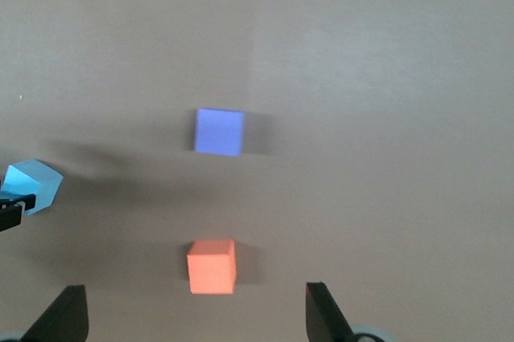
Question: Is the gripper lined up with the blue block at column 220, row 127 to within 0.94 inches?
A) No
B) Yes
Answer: A)

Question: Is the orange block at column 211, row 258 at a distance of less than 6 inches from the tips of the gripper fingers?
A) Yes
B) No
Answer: B)

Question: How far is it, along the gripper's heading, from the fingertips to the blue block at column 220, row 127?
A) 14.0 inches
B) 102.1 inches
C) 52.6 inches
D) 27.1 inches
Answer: A)

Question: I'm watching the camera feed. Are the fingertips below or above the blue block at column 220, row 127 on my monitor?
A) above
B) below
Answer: B)

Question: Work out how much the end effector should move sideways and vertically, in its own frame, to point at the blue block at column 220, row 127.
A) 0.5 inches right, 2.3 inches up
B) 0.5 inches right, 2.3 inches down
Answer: A)

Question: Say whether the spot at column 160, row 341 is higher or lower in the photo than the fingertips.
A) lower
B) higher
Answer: A)

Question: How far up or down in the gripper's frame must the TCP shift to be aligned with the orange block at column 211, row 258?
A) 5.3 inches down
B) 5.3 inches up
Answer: A)

